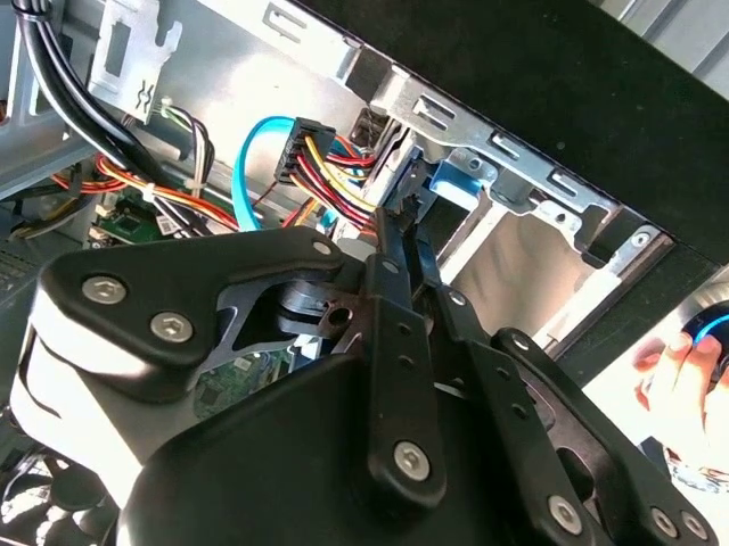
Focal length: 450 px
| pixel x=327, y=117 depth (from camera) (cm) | 29.4 |
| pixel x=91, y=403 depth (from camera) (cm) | 6.7 |
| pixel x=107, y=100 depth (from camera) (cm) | 23.8 |
